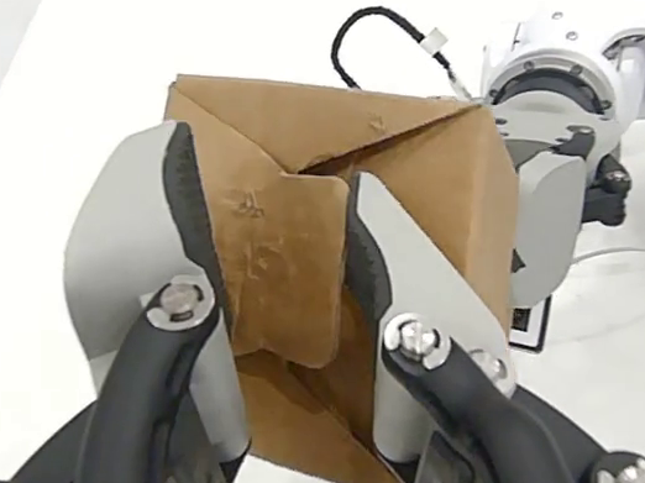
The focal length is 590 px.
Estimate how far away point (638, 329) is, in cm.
42.1
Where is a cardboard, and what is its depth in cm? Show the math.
Position in the image: (277, 148)
Endpoints: (317, 476), (346, 90)
Size in pixels = sqrt((346 - 317)^2 + (476 - 90)^2) = 387 px
Physical size ≈ 9.2 cm
Depth = focal length * physical size / size in pixels = 590 * 9.2 / 387 = 14.0 cm
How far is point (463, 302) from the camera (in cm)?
9.9
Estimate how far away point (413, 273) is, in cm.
10.4
